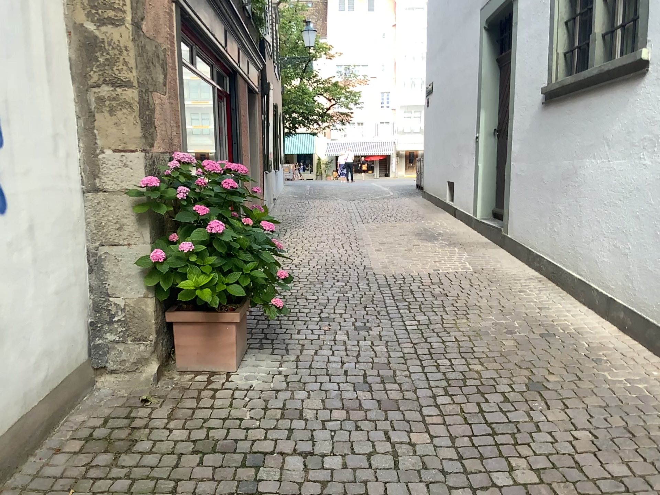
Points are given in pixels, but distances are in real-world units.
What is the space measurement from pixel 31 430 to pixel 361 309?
270 centimetres

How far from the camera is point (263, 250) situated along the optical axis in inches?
133

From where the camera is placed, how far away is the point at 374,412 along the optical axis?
292 centimetres

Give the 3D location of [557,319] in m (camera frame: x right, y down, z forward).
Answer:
(1.78, 0.55, 4.20)

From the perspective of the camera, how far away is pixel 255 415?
113 inches

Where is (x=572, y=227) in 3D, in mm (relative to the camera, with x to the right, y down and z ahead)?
(2158, -182, 4781)

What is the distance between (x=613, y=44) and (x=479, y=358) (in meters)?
2.52

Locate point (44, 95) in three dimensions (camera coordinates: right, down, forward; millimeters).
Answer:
(-1337, -726, 2615)

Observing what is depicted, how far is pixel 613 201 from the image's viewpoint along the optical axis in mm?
4043

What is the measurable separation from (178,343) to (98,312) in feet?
1.71

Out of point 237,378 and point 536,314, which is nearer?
point 237,378

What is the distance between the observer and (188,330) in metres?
3.41

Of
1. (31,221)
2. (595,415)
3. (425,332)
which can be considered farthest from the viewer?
(425,332)

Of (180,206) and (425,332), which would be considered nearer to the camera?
(180,206)

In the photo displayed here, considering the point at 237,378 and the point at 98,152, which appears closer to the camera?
the point at 98,152

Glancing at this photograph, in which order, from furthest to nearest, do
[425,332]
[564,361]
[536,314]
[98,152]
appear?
[536,314] > [425,332] > [564,361] > [98,152]

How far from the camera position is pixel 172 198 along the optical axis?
3115 mm

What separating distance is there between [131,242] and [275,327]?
140cm

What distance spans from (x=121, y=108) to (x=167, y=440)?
5.74 ft

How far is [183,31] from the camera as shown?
172 inches

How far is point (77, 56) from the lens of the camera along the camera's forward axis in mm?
2883

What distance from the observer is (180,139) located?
12.3 feet

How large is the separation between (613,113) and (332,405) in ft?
9.76
